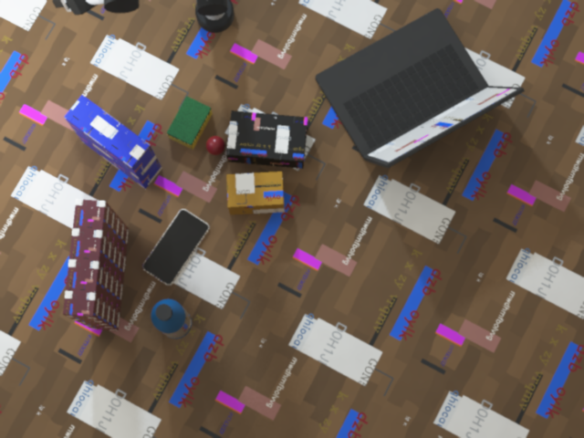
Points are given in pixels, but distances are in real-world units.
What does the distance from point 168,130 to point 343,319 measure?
52.8 centimetres

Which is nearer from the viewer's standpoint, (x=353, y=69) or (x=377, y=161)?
(x=377, y=161)

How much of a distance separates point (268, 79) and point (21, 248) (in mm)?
622

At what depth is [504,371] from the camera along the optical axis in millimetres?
2214

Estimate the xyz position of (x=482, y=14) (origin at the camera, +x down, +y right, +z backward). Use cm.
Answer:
(-43.7, 40.6, -236.1)

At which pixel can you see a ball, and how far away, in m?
[215,145], 2.270 m

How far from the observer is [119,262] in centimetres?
219.1

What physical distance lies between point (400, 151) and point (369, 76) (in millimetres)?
241

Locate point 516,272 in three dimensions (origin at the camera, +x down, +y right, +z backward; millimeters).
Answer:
(109, 458, -2253)

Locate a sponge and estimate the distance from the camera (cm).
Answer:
(190, 122), 228.0 cm

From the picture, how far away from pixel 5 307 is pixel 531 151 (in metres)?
1.129

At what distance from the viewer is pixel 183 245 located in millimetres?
2263

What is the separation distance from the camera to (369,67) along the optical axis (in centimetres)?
232.8

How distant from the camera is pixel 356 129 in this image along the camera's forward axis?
2.302m

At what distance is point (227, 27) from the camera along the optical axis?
2.353 meters

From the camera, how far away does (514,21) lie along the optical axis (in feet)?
7.732

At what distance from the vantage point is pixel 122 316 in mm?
2244
